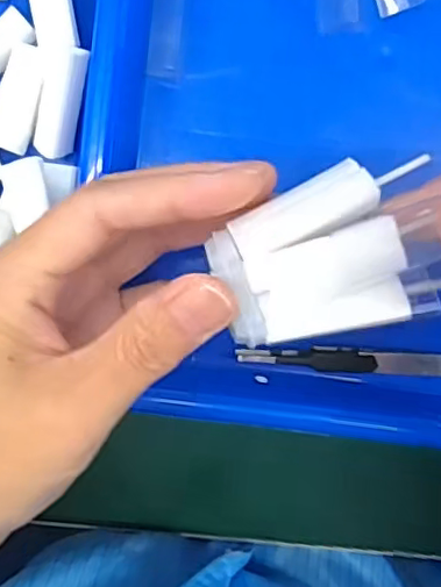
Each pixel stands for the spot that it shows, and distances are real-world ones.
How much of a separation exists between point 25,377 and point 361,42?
205mm

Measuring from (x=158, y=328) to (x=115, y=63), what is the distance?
13.2 cm

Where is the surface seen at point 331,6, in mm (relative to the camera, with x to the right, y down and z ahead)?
(49, -128, 291)

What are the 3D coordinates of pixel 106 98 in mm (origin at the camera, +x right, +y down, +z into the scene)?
(-47, -80, 265)

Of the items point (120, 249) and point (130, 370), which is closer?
point (130, 370)

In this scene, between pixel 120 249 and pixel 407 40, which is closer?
pixel 120 249

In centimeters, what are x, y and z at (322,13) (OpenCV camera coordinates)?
(4.5, -12.6, 29.2)

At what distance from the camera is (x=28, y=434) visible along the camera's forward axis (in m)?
0.191

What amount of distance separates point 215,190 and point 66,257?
48 millimetres

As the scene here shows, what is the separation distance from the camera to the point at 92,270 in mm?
229

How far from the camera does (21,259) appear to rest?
0.191 meters

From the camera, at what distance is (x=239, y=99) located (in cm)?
30.0

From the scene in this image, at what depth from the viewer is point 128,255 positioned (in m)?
0.235

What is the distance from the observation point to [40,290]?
19.3cm

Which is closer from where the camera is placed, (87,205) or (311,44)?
(87,205)

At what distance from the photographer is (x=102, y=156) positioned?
0.878 feet

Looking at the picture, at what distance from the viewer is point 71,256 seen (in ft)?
0.631

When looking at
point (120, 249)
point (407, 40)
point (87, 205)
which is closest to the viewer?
point (87, 205)

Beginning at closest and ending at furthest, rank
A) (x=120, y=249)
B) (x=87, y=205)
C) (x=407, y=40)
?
(x=87, y=205) → (x=120, y=249) → (x=407, y=40)

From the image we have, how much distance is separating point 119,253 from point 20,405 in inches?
2.63

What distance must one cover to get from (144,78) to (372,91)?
0.102 meters

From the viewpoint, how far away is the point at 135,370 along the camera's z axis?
191 mm
